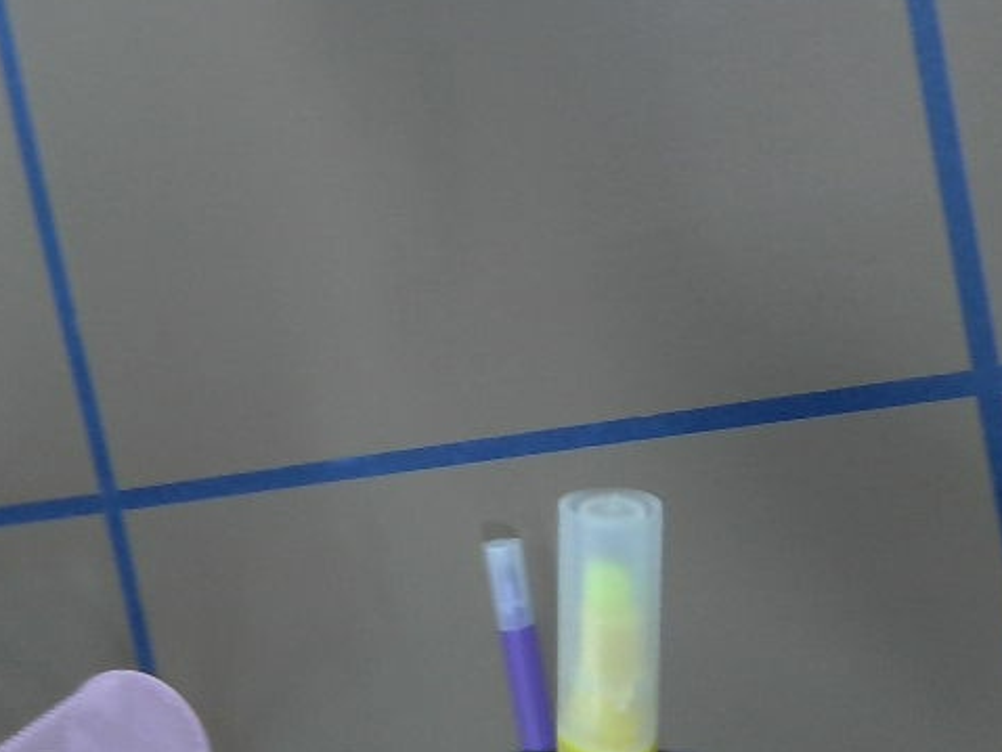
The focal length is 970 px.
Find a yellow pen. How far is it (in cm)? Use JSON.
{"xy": [611, 539], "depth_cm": 14.9}
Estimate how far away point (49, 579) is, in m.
0.480
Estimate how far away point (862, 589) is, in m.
0.383
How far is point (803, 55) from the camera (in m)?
0.371
